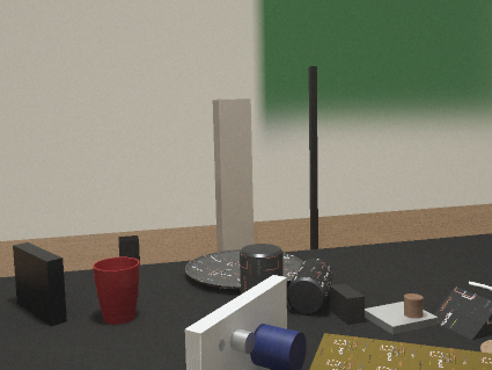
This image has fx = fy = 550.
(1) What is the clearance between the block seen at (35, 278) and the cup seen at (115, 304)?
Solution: 2 inches.
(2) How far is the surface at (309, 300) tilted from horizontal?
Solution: 90 degrees.
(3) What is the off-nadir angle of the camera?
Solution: 81 degrees.
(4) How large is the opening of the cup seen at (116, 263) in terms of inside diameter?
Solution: 3 inches.
